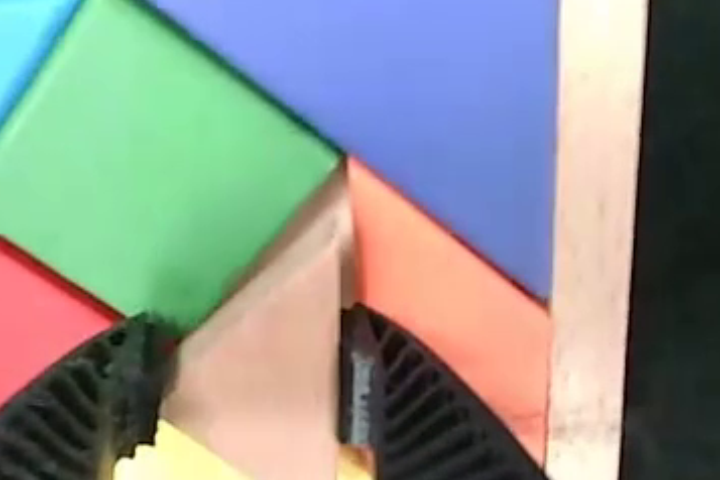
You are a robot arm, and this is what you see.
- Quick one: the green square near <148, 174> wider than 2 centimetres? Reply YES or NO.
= YES
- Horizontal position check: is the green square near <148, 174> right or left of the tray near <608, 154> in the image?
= left
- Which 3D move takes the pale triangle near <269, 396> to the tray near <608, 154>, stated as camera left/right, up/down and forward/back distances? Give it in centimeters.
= 4.6 to the right, 3.4 up, 0.5 back
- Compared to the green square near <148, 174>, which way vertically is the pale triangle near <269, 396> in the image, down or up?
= down
